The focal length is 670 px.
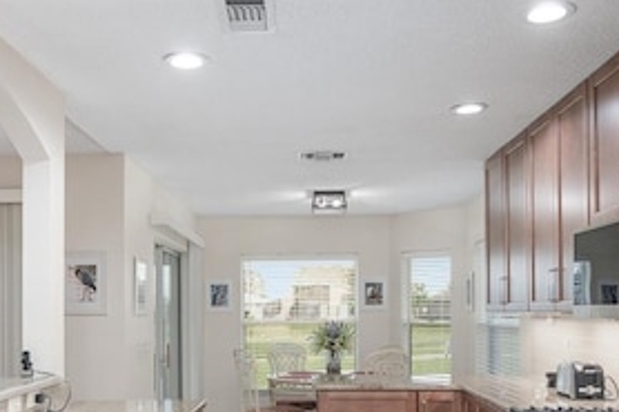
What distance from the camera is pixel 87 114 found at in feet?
11.8

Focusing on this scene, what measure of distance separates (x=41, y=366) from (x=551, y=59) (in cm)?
258

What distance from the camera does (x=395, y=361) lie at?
6517mm

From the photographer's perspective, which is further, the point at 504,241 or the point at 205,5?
the point at 504,241

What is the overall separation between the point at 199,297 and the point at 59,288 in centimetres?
412

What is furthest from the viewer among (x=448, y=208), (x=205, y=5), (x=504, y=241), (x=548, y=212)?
(x=448, y=208)

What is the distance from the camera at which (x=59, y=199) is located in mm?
3091

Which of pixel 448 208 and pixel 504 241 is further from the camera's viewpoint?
pixel 448 208

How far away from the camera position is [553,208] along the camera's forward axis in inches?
140

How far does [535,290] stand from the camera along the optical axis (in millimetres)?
3794

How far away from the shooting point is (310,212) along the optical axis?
709cm

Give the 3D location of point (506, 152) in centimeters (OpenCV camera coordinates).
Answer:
(124, -31, 438)

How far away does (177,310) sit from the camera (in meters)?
6.65

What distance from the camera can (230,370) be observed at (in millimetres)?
7102

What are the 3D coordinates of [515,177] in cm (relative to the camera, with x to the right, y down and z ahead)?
(125, -15, 420)

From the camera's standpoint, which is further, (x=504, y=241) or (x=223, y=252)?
(x=223, y=252)

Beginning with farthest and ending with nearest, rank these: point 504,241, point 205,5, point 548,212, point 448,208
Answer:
1. point 448,208
2. point 504,241
3. point 548,212
4. point 205,5

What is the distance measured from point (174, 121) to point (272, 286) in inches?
151

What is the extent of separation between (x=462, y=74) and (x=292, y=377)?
12.7ft

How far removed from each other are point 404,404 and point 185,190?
2.74 meters

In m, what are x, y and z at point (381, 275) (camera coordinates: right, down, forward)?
(0.79, 0.77, 7.30)

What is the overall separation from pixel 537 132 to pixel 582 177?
662mm

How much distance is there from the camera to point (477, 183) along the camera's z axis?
569 centimetres
